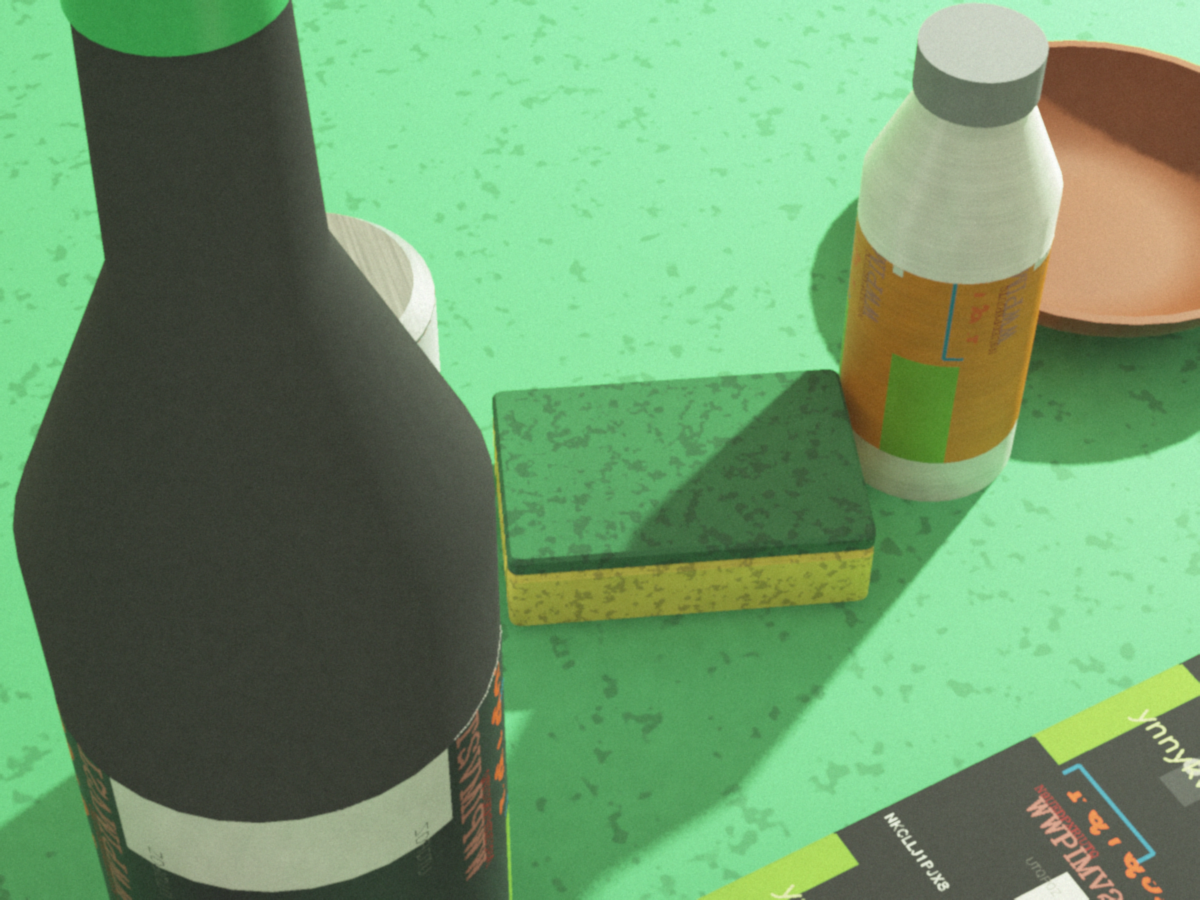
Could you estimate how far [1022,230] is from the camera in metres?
0.556

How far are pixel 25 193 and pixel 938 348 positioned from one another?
0.288m

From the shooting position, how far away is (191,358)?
0.326m

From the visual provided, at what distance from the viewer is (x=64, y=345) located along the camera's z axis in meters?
0.659

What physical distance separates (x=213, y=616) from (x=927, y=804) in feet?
0.763

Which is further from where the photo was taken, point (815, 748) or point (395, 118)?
point (395, 118)

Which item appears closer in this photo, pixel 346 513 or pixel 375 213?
pixel 346 513

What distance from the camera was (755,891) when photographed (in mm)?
512

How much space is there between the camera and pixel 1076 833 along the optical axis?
1.714ft

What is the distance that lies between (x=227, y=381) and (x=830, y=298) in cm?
36.7

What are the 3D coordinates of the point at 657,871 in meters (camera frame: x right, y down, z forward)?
(0.013, 0.097, 0.543)

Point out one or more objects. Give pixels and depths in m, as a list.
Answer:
- bottle (951, 258): 0.558 m

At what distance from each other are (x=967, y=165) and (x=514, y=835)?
7.42 inches

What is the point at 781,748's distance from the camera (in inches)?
22.33

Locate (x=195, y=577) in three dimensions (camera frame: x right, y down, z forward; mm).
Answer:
(-59, 18, 340)

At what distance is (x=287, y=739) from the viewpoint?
0.358m

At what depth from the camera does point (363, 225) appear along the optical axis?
494 millimetres
